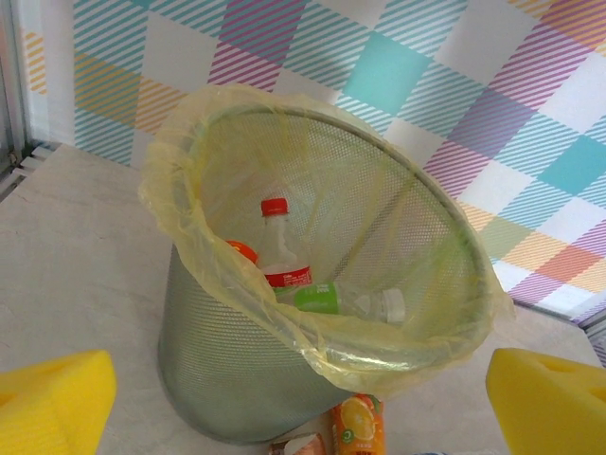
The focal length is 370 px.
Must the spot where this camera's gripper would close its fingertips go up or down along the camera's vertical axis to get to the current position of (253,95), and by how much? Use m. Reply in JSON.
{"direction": "up", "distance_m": 0.156}

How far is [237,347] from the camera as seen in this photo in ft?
0.836

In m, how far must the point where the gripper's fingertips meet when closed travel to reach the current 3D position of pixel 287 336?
0.102

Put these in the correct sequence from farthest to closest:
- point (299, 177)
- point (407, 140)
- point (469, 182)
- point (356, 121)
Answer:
point (469, 182) > point (407, 140) > point (299, 177) > point (356, 121)

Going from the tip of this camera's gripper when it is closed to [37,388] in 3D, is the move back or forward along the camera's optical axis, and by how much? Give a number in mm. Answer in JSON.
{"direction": "back", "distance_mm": 23}

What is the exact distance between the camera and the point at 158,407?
1.306ft

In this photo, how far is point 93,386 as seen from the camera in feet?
0.275

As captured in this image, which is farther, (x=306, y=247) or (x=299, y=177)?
(x=306, y=247)

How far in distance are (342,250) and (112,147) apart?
0.406 metres

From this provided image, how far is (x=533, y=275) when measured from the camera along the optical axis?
0.756 m

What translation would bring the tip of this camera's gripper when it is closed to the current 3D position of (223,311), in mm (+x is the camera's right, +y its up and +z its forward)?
(-49, -18, 148)

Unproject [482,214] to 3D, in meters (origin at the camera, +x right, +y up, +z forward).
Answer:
(0.326, 0.025, 0.652)

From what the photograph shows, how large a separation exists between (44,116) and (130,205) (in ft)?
0.614

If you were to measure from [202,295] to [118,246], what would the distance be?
0.314 m

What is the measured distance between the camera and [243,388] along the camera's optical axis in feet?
0.949

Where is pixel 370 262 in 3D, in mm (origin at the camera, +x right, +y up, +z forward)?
(85, -39, 435)

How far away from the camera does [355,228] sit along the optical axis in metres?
0.440

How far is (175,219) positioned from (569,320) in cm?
97.4

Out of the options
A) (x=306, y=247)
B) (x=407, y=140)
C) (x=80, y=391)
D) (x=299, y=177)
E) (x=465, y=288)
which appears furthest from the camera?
(x=407, y=140)

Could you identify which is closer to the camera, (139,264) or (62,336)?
(62,336)

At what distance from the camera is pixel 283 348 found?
22.8 centimetres

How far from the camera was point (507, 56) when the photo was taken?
0.468 m

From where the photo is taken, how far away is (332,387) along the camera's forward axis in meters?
0.258

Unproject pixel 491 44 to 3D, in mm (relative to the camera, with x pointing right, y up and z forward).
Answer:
(243, 230, 459)

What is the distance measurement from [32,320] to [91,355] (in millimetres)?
411

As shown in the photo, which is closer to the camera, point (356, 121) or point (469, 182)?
point (356, 121)

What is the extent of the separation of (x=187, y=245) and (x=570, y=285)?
855 mm
